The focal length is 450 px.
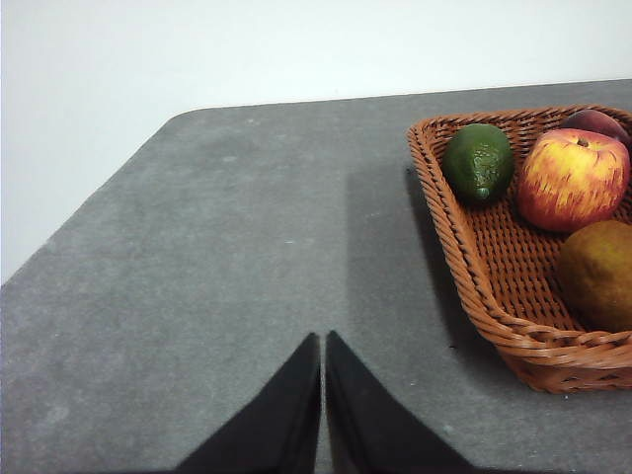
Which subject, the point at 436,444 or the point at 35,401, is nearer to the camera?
the point at 436,444

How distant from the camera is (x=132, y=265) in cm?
36.7

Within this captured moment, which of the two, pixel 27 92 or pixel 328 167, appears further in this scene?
pixel 27 92

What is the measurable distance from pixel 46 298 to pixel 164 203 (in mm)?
148

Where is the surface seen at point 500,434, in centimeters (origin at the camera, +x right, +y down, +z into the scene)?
(8.6, 9.6, 21.9)

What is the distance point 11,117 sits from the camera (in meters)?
0.73

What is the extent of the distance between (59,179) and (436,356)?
768 mm

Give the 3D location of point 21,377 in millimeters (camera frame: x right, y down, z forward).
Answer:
(-184, 86, 274)

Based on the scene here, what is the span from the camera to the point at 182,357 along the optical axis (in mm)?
277

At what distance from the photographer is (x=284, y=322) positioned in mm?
297

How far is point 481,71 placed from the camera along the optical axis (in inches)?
26.97

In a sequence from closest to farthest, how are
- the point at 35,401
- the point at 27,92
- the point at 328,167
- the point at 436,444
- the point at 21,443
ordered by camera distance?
the point at 436,444
the point at 21,443
the point at 35,401
the point at 328,167
the point at 27,92

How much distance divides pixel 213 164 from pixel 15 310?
10.34 inches

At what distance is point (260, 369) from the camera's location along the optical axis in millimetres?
265

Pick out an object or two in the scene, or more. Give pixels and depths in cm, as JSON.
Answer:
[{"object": "red-yellow apple", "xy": [573, 177], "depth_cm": 29.5}, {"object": "wicker basket", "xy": [464, 259], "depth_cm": 24.8}, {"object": "yellowish fruit", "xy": [598, 275], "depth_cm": 24.2}, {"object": "green fruit", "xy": [478, 161], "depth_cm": 34.8}]

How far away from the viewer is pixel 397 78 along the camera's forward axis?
691 millimetres

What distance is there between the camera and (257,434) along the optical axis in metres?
0.08

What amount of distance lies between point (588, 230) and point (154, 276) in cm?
30.1
